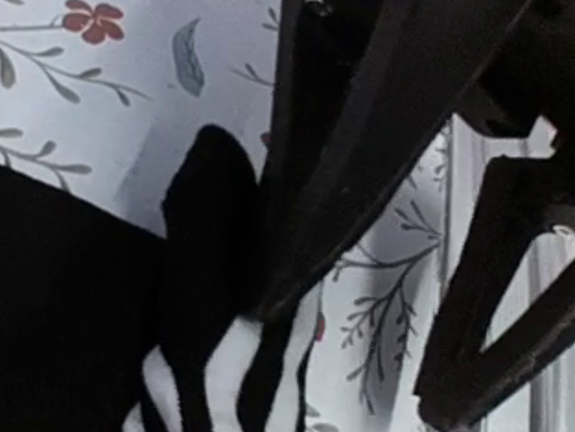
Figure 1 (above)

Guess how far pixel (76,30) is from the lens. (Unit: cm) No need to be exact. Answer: 15
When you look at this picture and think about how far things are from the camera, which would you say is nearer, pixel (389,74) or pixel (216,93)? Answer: pixel (389,74)
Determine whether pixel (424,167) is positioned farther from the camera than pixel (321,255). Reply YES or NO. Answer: YES
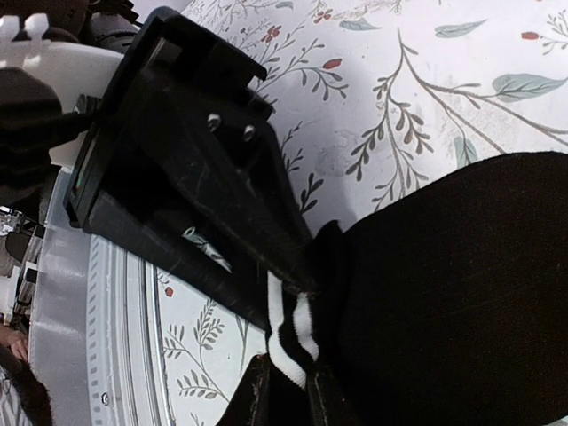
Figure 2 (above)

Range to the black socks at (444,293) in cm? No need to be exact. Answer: 8
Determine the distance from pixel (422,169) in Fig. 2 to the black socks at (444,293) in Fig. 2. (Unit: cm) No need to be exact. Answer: 4
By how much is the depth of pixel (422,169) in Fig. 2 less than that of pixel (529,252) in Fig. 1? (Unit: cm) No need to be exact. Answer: 12
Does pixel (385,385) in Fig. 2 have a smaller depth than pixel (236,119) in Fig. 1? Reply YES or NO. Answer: YES
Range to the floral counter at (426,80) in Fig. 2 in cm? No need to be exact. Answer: 11
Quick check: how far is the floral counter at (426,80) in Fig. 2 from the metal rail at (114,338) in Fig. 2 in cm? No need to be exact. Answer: 25
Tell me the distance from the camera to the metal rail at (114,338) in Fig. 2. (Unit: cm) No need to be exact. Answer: 18
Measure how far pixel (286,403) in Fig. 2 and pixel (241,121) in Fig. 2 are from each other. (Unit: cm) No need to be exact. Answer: 10
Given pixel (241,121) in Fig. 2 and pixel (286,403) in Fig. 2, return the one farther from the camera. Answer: pixel (241,121) in Fig. 2
